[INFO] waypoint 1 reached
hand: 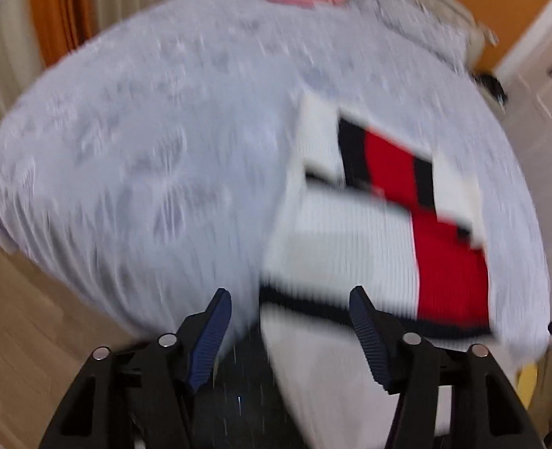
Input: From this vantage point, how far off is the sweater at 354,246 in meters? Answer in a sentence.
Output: It's 0.314 m away.
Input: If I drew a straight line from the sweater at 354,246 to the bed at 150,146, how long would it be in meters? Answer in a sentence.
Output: They're about 0.319 m apart.
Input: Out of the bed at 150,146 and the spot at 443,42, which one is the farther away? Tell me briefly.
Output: the spot at 443,42
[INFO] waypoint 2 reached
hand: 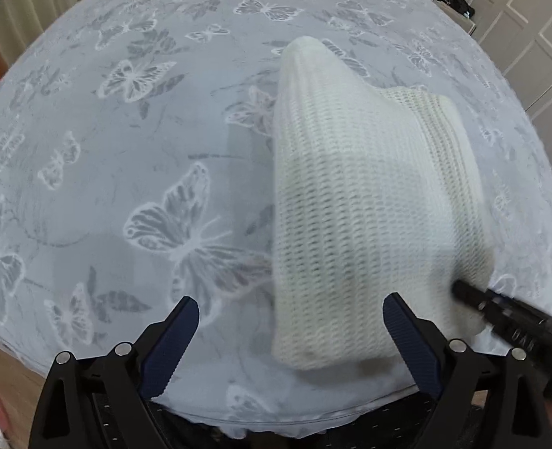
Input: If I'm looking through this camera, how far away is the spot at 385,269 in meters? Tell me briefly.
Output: Close to 0.135 m.
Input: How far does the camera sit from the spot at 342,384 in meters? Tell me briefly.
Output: Estimated at 0.167 m.
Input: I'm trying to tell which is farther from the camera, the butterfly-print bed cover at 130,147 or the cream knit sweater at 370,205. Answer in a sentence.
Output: The butterfly-print bed cover sits farther back.
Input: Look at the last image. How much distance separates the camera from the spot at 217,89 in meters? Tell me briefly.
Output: About 0.248 m from the camera.
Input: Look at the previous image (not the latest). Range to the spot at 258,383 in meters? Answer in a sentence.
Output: It's about 0.222 m away.
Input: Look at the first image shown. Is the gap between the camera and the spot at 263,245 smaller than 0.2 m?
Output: no
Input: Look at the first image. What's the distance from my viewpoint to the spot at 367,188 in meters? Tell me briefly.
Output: 0.357 m.
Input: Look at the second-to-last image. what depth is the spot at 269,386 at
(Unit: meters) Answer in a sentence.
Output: That's 0.223 m.
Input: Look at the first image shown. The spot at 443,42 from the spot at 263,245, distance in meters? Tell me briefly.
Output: Roughly 1.714 m.
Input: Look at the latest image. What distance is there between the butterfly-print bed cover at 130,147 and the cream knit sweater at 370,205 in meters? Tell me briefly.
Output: Close to 0.225 m.
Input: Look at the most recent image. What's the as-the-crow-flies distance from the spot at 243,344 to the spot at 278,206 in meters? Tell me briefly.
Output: Best guess: 0.107 m.
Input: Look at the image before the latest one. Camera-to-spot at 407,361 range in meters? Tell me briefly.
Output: Estimated at 0.062 m.
